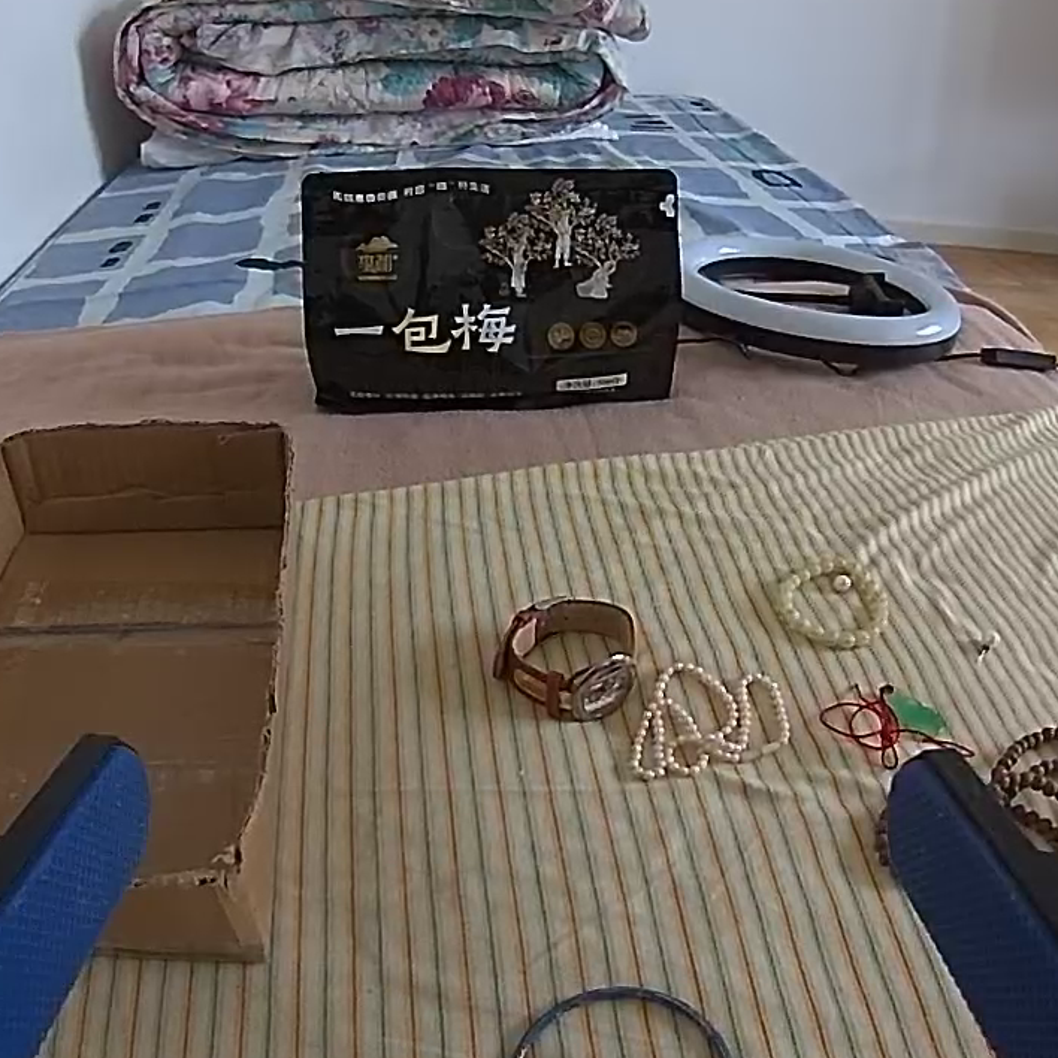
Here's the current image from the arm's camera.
To centre the open cardboard box @ 88,656, which direction would be productive to pan, left or right?
Answer: left
If the gripper is at the image centre, which way, right or left, must it move in the image to get away from the open cardboard box @ 88,656?
Answer: right
